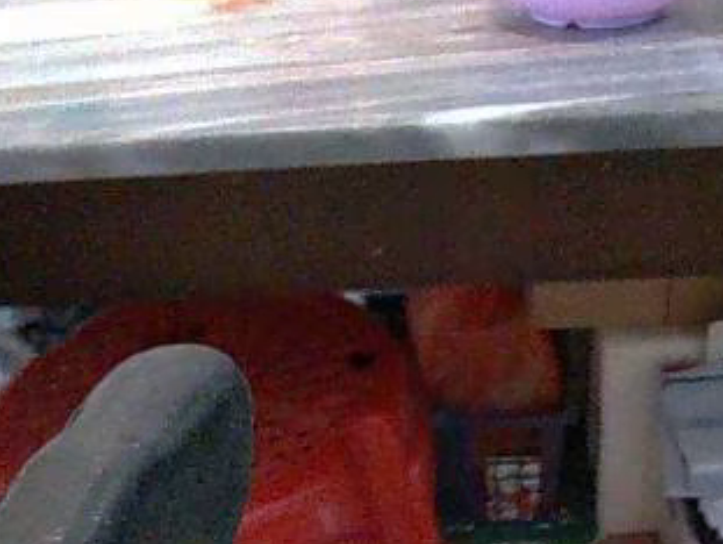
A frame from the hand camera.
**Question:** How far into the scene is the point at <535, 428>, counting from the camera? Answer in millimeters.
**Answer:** approximately 1033 mm

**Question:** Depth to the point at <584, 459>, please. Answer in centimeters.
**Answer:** approximately 107.1 cm

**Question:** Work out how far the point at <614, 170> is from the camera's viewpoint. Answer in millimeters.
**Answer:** approximately 359 mm

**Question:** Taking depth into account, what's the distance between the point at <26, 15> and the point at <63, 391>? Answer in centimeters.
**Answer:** approximately 25.7 cm

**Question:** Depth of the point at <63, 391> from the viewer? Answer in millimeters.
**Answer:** approximately 691 mm

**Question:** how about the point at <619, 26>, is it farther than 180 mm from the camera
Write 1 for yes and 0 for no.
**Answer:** 1

